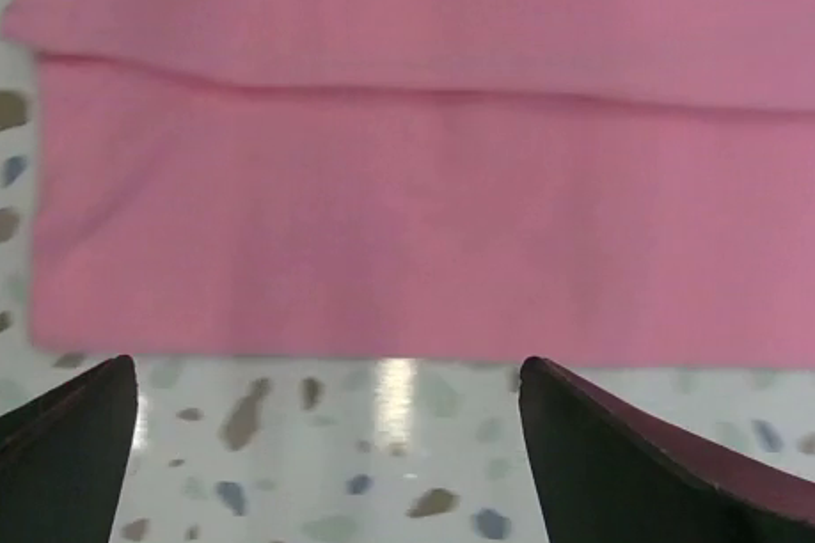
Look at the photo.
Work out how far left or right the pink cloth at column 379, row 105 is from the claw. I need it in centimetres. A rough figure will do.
right: 2 centimetres

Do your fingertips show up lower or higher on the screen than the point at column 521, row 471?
higher

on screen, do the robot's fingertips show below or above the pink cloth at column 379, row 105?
below

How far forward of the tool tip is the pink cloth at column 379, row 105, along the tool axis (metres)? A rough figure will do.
about 0.13 metres

